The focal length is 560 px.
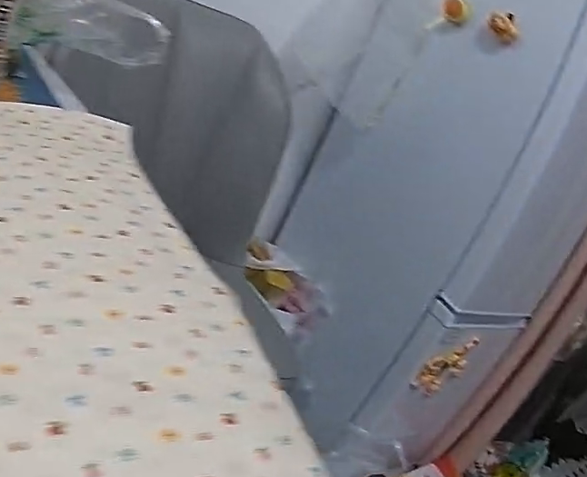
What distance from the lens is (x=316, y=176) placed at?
1.39 meters

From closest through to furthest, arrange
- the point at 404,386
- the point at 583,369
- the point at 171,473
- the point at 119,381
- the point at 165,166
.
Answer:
the point at 171,473 → the point at 119,381 → the point at 165,166 → the point at 404,386 → the point at 583,369

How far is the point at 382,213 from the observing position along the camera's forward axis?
48.68 inches

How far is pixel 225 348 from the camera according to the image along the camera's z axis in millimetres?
321

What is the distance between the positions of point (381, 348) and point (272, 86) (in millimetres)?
588

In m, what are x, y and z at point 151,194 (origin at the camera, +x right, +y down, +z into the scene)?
(-0.122, -0.039, 0.476)

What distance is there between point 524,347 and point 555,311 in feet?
0.42

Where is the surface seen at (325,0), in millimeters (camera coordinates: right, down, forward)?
(103, -536, 1196)

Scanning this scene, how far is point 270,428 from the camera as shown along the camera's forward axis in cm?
27.9

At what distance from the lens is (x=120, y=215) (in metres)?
0.41

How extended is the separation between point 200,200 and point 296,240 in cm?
39.9

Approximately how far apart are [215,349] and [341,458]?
0.85 metres

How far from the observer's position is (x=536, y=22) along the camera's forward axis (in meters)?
0.97

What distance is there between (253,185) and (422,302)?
16.50 inches

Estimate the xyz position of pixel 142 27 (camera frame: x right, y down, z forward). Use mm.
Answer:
(-165, -257, 623)

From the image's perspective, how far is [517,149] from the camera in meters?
1.01

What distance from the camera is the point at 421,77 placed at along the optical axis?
1166mm

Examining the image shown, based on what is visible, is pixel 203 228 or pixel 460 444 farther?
pixel 460 444

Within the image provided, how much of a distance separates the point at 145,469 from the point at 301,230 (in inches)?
47.73

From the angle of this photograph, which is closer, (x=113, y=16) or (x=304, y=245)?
(x=113, y=16)

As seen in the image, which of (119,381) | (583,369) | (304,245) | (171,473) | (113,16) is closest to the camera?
(171,473)

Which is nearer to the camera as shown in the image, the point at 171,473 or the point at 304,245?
the point at 171,473

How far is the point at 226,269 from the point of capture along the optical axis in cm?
108.6
